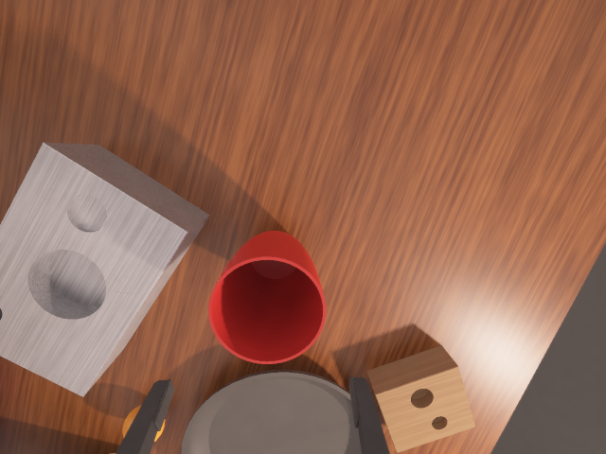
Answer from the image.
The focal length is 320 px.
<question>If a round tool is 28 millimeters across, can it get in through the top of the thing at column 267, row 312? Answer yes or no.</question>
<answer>Yes.</answer>
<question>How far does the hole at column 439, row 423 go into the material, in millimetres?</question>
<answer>7 millimeters.</answer>
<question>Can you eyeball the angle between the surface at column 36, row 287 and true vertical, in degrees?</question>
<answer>0°.</answer>
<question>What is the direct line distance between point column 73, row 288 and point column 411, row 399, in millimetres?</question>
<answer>247 millimeters.</answer>
